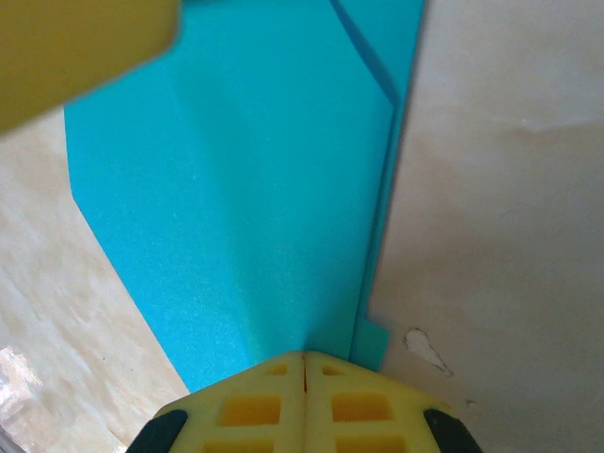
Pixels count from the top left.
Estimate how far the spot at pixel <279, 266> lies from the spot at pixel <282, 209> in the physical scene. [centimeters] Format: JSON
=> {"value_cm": 1.4}
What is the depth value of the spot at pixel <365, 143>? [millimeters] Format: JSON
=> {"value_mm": 69}
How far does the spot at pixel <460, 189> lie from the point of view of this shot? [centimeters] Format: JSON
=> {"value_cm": 6.5}
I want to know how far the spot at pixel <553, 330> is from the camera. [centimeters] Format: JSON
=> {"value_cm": 6.4}
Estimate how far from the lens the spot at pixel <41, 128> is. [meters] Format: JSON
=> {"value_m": 0.121}
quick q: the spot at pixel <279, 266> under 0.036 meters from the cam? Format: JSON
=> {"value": false}
